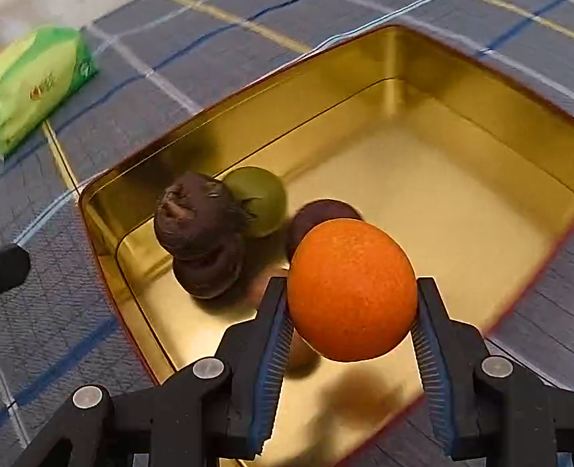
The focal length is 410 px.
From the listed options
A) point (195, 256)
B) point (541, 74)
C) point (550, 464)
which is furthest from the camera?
point (541, 74)

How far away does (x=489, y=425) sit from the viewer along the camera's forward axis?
0.064 meters

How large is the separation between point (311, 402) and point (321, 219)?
0.275 feet

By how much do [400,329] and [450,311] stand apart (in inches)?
3.90

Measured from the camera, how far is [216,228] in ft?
0.588

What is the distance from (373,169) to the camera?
0.793 ft

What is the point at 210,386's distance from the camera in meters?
0.078

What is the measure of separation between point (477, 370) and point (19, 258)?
6.93 inches

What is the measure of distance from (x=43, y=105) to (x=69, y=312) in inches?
8.51

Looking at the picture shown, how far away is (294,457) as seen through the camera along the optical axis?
0.160 meters

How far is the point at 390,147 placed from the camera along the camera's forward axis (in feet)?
0.817

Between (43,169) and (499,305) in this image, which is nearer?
(499,305)

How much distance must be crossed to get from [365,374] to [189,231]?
10.0 centimetres

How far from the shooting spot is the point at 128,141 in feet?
0.965

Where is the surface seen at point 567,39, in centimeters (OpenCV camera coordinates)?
(27.2, -18.6, 30.1)

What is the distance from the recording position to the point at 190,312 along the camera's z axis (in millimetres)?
208

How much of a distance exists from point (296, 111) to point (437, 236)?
0.396ft

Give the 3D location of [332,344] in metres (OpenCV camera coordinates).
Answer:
(0.011, 0.028, 0.102)

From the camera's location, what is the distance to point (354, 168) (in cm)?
24.4

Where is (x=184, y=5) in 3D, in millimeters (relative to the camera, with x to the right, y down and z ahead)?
(-134, -268, 433)

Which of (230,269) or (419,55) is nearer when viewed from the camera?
(230,269)

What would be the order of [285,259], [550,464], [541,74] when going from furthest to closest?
[541,74]
[285,259]
[550,464]

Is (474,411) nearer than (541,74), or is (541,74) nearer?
(474,411)
